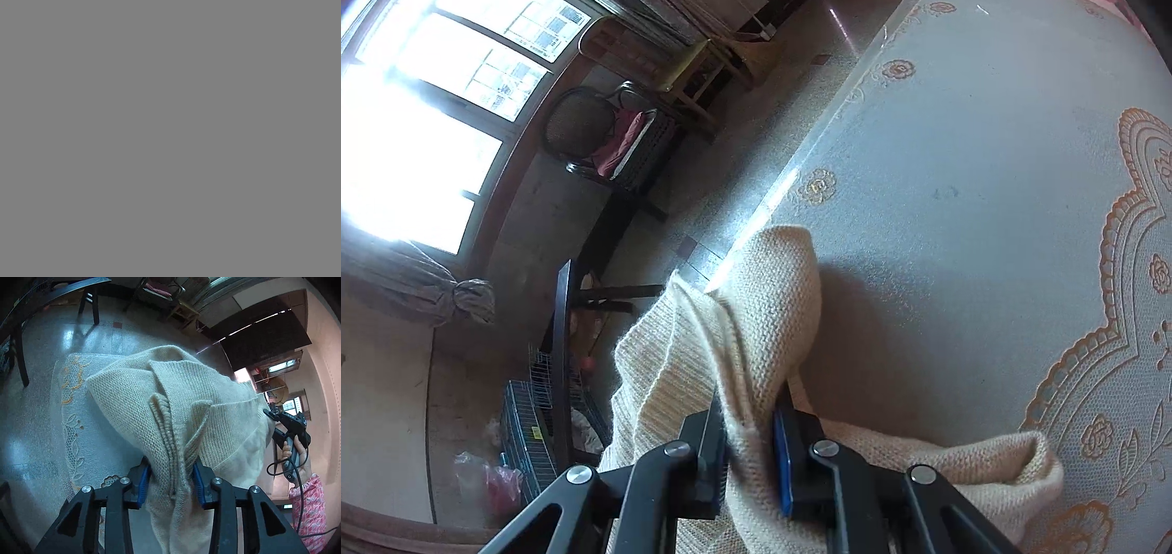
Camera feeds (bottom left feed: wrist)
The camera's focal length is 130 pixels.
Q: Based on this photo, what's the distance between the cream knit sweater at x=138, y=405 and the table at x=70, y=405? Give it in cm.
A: 6.6 cm
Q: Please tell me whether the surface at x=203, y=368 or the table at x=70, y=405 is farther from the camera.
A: The surface at x=203, y=368
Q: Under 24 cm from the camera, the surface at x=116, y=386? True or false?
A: True
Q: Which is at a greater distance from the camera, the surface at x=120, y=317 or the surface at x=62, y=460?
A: The surface at x=120, y=317
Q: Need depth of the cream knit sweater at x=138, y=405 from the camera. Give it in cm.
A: 10.1 cm
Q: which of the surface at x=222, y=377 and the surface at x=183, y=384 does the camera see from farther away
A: The surface at x=222, y=377
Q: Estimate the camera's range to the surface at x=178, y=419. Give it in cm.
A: 10.6 cm
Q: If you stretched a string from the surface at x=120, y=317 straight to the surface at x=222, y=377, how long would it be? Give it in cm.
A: 167.8 cm
